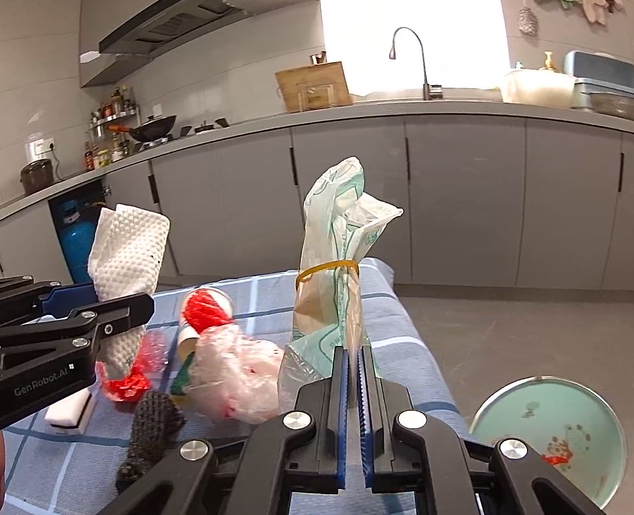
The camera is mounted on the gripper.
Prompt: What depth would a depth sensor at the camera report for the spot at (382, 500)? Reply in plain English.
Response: Approximately 7.2 in.

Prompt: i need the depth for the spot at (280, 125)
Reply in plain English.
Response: 47.0 in, roughly.

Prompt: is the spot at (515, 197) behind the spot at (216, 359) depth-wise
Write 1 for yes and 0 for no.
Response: 1

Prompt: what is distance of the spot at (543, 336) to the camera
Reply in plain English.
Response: It's 37.1 in away.

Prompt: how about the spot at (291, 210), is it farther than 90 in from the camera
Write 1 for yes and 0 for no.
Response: 0

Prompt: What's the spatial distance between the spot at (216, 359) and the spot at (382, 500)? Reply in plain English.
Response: My estimate is 6.7 in.

